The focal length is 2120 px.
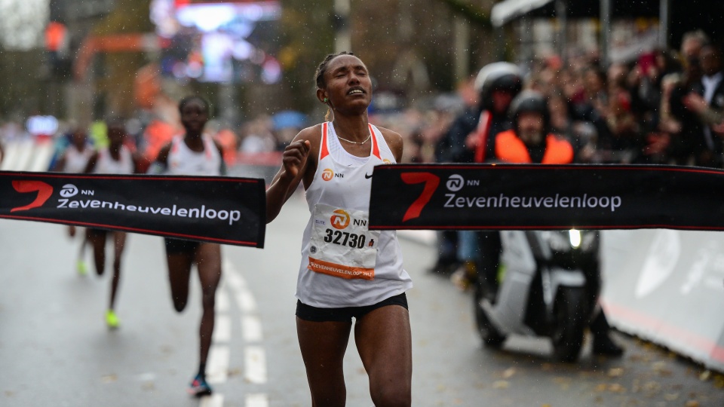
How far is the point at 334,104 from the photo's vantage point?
30.5 ft

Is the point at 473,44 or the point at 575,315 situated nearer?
the point at 575,315

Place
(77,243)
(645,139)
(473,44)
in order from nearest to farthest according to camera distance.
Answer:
(645,139), (77,243), (473,44)

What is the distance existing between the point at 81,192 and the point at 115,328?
966 cm

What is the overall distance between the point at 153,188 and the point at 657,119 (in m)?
12.0

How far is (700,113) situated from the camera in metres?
18.4

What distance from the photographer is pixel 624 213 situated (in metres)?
10.4

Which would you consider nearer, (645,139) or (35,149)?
(645,139)

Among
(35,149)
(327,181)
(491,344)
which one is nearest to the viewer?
(327,181)

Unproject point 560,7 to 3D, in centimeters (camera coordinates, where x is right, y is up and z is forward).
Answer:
(303, 299, 3237)

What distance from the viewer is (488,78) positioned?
61.5ft

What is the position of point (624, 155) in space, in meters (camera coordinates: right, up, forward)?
(2.74, 0.50, 22.20)

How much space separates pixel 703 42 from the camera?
19.4 metres

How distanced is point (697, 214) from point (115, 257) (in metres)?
10.2

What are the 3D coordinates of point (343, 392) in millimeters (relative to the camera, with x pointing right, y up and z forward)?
(-80, -814, 9148)

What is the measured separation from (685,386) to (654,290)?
3.68 meters

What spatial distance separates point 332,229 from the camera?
9.04 meters

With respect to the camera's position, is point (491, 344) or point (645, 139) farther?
point (645, 139)

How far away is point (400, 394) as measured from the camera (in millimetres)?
8523

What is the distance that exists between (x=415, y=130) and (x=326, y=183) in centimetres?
2892

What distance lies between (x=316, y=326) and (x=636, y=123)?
534 inches

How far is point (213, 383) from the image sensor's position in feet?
49.6

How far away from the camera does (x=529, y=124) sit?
52.4 ft
